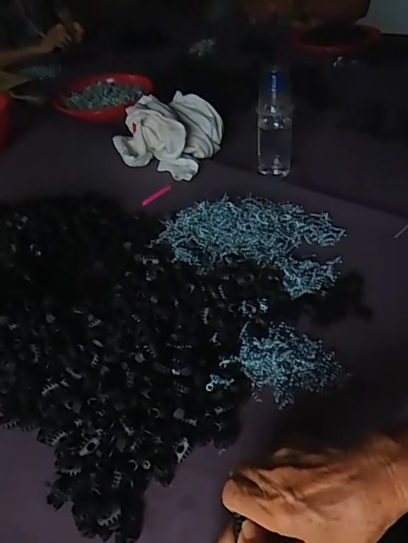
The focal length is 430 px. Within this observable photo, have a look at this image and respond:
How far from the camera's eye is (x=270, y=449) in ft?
1.350

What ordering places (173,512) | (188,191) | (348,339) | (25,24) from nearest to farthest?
(173,512)
(348,339)
(188,191)
(25,24)

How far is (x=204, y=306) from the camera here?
1.672ft

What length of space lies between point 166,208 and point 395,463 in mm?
513

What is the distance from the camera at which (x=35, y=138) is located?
0.955 metres

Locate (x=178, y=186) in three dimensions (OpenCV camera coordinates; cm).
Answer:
(-4.5, -15.3, 77.4)

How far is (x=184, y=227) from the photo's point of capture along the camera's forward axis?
0.648 metres

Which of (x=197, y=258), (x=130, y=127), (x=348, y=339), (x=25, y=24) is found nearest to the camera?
(x=348, y=339)

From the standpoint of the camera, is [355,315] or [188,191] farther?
[188,191]

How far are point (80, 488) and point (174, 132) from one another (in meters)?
0.586

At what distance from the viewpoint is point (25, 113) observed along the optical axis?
1.061m

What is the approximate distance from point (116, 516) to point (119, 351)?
0.502 feet

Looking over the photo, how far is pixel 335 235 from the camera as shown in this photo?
63.6cm

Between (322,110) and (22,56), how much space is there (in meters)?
1.026

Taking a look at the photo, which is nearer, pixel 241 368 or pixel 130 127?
pixel 241 368

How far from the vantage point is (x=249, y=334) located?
1.632ft

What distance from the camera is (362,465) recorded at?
296 millimetres

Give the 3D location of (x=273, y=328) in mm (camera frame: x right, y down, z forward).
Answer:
(81, 67, 509)

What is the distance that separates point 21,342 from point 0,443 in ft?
0.354

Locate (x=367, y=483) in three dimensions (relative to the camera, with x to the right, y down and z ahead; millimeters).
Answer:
(109, 142, 289)

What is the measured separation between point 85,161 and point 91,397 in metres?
0.547

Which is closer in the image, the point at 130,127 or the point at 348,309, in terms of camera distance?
the point at 348,309

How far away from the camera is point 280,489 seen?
29.5 cm
